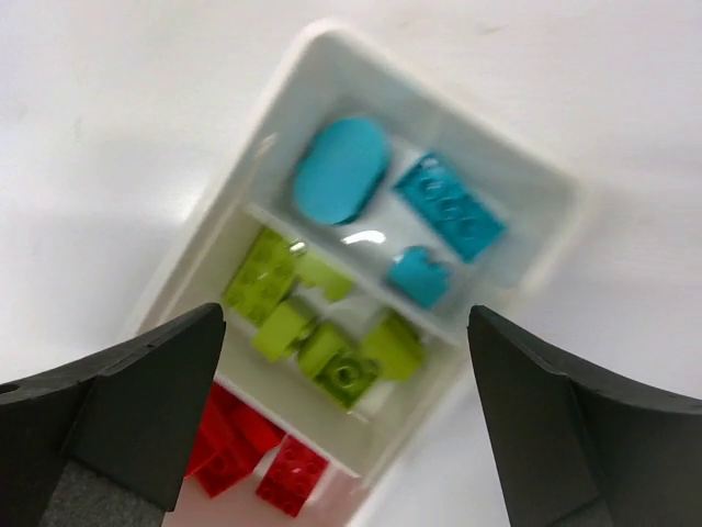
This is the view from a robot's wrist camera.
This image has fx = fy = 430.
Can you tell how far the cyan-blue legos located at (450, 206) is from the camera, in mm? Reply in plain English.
246 mm.
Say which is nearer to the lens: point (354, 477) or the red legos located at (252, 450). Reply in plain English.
Point (354, 477) is closer to the camera.
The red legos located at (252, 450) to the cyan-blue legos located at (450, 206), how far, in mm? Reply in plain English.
~187 mm
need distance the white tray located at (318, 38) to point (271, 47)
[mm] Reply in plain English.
I'd say 111 mm.
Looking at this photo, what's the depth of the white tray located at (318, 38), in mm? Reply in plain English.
Roughly 182 mm.
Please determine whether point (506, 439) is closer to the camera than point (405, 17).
yes
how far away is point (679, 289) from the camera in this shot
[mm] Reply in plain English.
Point (679, 289) sits about 256 mm away.
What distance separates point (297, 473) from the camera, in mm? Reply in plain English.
Its depth is about 263 mm.
